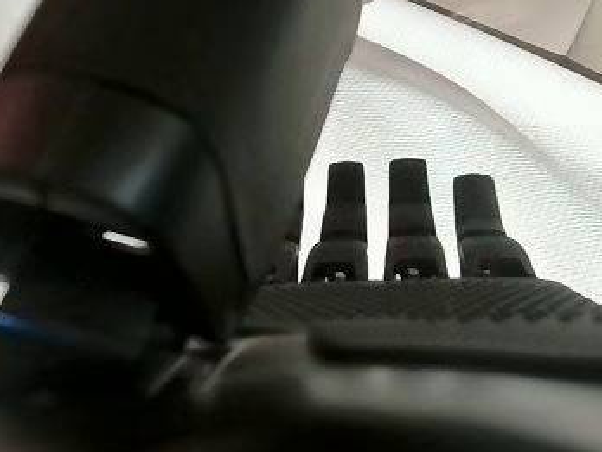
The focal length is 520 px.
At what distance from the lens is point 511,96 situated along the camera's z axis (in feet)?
1.141

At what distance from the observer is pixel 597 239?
30.2 cm

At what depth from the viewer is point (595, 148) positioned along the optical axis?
0.328m

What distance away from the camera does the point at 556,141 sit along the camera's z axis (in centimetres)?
33.2
